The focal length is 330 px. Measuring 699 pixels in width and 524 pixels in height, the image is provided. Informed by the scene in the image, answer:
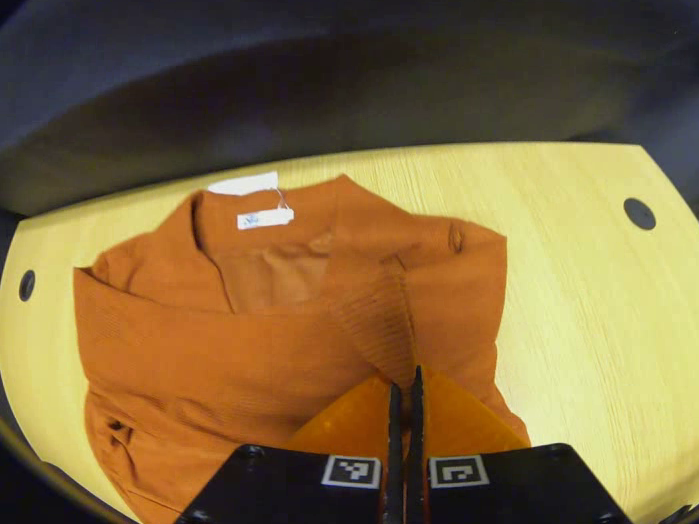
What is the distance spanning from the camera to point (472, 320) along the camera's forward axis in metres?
0.21

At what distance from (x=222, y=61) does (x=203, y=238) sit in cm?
17.1

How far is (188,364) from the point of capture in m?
0.22

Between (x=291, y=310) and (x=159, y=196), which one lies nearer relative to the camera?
(x=291, y=310)

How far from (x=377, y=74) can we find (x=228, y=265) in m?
0.21

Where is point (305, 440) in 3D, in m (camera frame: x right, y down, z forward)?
(-0.018, 0.067, 0.090)

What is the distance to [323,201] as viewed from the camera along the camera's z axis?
0.28 metres

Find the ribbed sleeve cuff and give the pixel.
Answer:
(376,314)

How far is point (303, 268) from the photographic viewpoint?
0.849 ft

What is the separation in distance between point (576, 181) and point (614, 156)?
119 mm

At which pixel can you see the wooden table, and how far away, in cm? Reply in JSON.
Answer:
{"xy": [626, 324], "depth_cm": 21.2}

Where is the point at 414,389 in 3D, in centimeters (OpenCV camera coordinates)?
(2.5, 6.2, 12.5)

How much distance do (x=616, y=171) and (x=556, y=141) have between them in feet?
0.33

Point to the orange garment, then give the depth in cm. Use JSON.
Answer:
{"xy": [196, 354], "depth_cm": 22.7}

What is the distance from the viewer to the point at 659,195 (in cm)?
27.5

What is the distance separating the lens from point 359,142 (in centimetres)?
30.2

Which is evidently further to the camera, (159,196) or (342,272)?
(159,196)

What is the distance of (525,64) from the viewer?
192 millimetres

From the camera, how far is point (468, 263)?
9.05 inches
